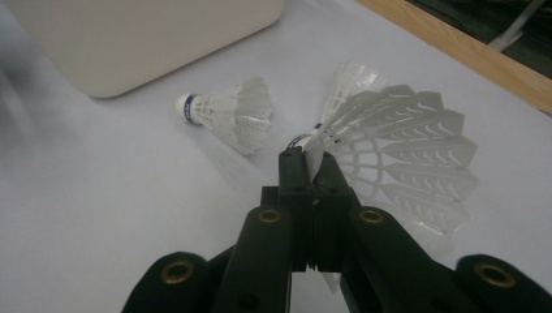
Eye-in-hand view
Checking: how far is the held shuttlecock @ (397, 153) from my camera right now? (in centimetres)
The held shuttlecock @ (397, 153) sits about 14.1 cm away.

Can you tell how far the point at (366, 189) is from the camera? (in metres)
It's 0.162 m away.

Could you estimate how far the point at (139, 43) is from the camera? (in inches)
It's about 9.3 in away.

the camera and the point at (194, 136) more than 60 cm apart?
nope

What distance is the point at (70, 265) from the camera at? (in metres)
I'd estimate 0.191 m.

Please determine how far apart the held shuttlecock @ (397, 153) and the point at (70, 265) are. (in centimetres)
I'd say 22.0 cm.

